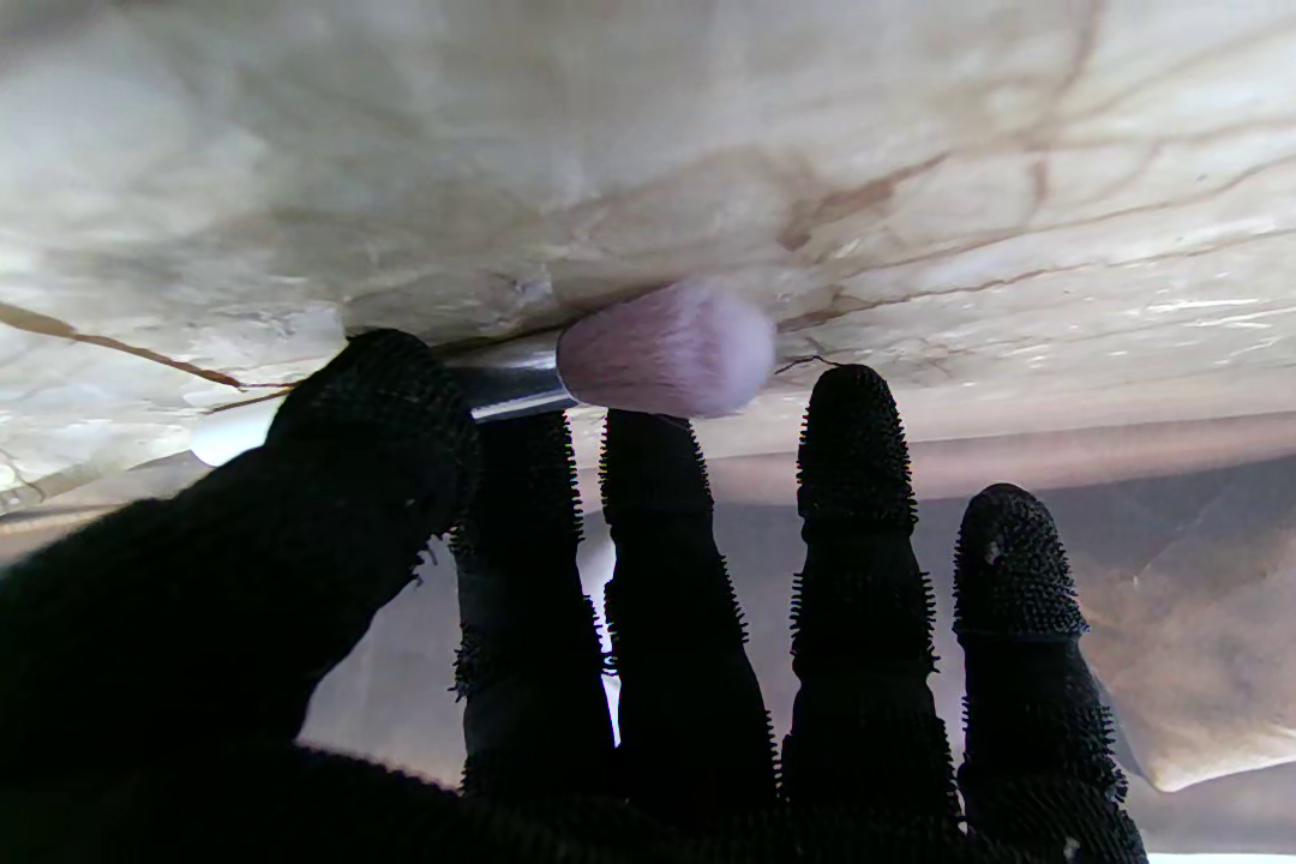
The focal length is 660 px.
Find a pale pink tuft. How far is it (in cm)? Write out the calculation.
Position in the image: (667, 355)
Opposite edges: (558, 349), (774, 349)
Apparent size = 774 − 558 = 216 px
Real size ≈ 3.2 cm
Depth = focal length × real size ÷ apparent size = 660 × 3.2 ÷ 216 = 9.8 cm
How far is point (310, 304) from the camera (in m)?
0.072
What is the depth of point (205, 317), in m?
0.074
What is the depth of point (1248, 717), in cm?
32.3
